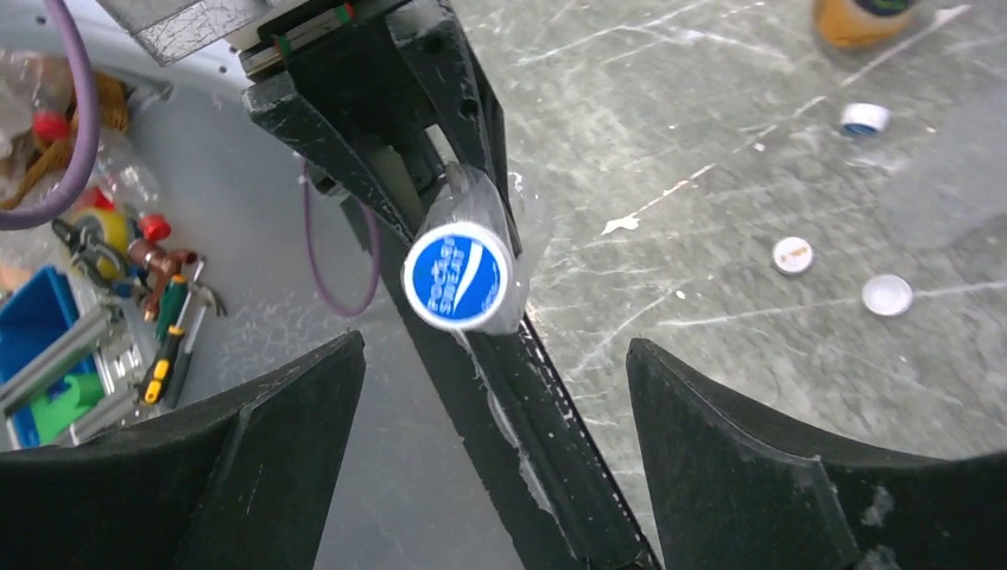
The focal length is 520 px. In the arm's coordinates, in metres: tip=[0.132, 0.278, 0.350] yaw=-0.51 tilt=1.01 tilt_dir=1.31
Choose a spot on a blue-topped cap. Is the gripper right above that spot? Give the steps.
Blue-topped cap: pixel (460, 261)
Going straight down, the gripper lands at: (647, 336)
Offset right in the image ≈ -0.005 m
Offset up in the image ≈ 0.023 m
Image right, in the arm's axes = (cos(yaw), sin(yaw)) = (cos(-0.51), sin(-0.51)) = (0.873, -0.488)
Image up, in the arm's axes = (-sin(yaw), cos(yaw)) = (0.488, 0.873)
Move = offset right × image right + offset up × image up = -0.005 × (0.873, -0.488) + 0.023 × (0.488, 0.873) = (0.007, 0.023) m
New position = tip + move = (0.132, 0.278) + (0.007, 0.023) = (0.139, 0.301) m
Distance to move = √(0.007² + 0.023²) = 0.024 m
Lined up (within 0.02 m)? 0.024 ≥ 0.02, so no
